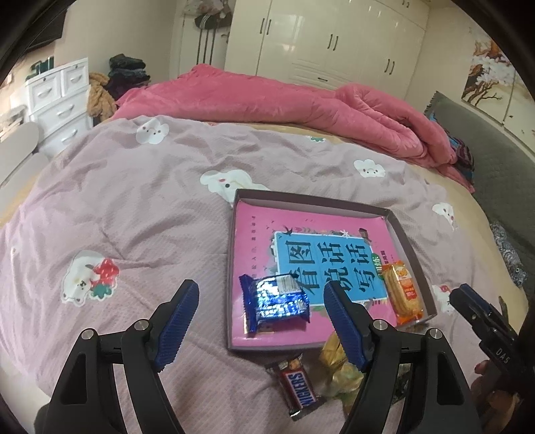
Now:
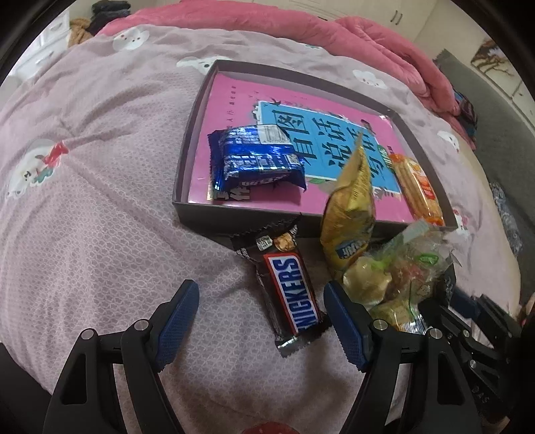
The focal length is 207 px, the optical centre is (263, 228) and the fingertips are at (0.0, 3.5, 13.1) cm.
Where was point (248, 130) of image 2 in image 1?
[270, 282]
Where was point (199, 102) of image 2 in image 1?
[230, 248]
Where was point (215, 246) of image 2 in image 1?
[254, 366]
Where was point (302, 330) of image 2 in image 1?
[305, 406]
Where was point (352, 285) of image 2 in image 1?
[338, 379]
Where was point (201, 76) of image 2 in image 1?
[226, 206]
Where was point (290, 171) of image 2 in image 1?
[299, 314]
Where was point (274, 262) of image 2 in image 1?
[288, 376]
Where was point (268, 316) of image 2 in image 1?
[285, 400]
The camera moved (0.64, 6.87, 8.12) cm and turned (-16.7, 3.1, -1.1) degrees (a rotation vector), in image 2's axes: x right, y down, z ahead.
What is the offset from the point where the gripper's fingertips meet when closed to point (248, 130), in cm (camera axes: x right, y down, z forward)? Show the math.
Same point in image 1: (270, 282)
Lens distortion: too large to triangulate
Depth by eye: about 14.6 cm
Right of the camera: about -1.1 cm
Down from the camera: about -7.6 cm
From the fingertips = (right, down, depth) - fingertips = (-1.1, -7.6, 14.6) - (0.0, 3.5, 13.1) = (-1.1, -11.1, 1.5) cm
Between the fingers? no
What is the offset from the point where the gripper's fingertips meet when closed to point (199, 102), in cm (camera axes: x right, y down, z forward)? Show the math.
Same point in image 1: (230, 248)
Lens distortion: too large to triangulate
Depth by eye: about 15.6 cm
Right of the camera: about -5.8 cm
Down from the camera: about -11.5 cm
From the fingertips = (right, down, depth) - fingertips = (-5.8, -11.5, 15.6) - (0.0, 3.5, 13.1) = (-5.8, -15.0, 2.5) cm
Between the fingers? no
